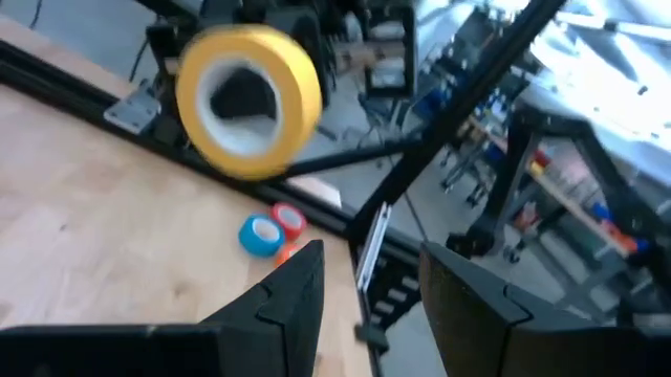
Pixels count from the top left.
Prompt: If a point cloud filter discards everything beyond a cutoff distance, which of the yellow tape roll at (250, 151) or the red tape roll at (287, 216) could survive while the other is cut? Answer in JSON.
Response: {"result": "the yellow tape roll"}

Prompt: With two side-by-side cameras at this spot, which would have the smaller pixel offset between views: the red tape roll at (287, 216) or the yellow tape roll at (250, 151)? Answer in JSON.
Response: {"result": "the red tape roll"}

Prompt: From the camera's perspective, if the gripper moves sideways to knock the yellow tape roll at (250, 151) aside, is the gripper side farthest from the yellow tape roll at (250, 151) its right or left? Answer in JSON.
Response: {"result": "right"}

